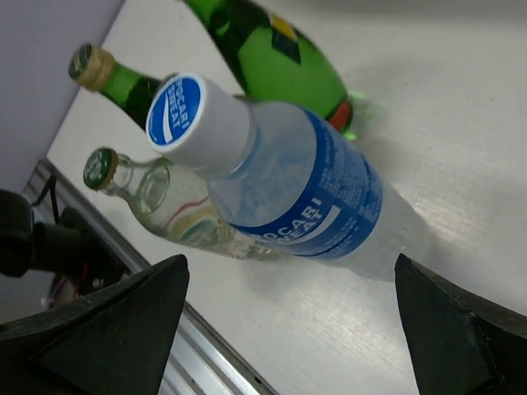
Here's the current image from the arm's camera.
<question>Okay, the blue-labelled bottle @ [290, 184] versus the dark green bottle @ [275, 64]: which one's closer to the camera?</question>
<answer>The blue-labelled bottle, by the look of it.</answer>
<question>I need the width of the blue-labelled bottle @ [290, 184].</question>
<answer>Maybe 5.5cm.</answer>
